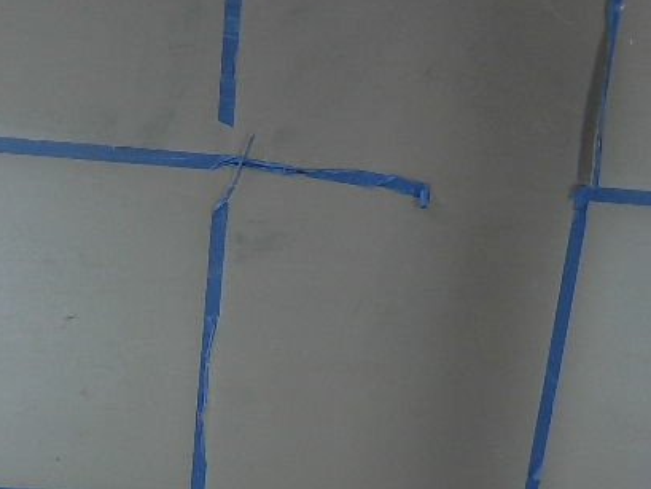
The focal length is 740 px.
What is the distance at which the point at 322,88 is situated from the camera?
0.474 meters

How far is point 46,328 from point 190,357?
0.097 metres

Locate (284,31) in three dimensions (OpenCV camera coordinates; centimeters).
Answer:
(-2.6, -13.2, 46.6)

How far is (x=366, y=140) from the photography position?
48.3cm

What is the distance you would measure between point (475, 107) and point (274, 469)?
279 millimetres

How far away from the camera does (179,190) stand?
1.552ft

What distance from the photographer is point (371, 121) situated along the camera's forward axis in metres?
0.481

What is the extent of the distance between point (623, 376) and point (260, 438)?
258mm

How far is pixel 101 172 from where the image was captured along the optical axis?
18.32 inches

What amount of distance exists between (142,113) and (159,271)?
0.101 m

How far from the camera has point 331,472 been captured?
20.29 inches

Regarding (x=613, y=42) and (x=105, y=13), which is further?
(x=613, y=42)

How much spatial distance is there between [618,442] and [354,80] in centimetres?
31.7

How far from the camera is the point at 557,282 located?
0.513 m

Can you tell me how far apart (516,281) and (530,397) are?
0.085 m

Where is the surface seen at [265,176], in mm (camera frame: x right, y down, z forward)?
(-39, -44, 478)

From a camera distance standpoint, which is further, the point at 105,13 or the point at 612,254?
the point at 612,254

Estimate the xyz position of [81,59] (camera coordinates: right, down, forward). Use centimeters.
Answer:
(-15.0, -11.4, 45.4)

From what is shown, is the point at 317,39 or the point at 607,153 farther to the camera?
the point at 607,153

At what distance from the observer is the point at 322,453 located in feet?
1.681

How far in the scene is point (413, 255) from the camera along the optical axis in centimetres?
49.8
